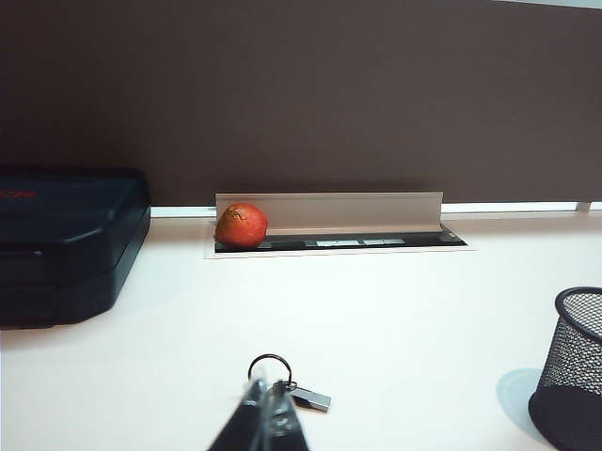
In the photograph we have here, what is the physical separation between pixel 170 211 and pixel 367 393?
0.467 m

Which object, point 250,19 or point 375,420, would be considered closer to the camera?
point 375,420

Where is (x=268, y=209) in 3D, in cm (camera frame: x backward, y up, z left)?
(-66.4, 2.6, 6.3)

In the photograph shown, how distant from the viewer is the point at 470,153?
0.725 meters

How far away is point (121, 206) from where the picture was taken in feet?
1.613

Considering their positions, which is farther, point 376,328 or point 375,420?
point 376,328

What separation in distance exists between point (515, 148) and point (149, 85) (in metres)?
0.598

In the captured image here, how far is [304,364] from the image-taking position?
38.0 cm

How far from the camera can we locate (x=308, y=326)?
434mm

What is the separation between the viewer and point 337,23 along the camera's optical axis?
1.994 ft

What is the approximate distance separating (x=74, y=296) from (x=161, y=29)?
37.2cm

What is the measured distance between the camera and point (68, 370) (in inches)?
14.20

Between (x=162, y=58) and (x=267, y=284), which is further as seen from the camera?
(x=162, y=58)

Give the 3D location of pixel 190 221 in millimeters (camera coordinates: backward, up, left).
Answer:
(-688, 9, 191)

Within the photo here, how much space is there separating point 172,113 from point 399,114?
1.133 feet

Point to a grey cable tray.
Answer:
[329, 219]

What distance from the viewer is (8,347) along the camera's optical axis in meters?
0.385

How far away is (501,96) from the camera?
0.692 m
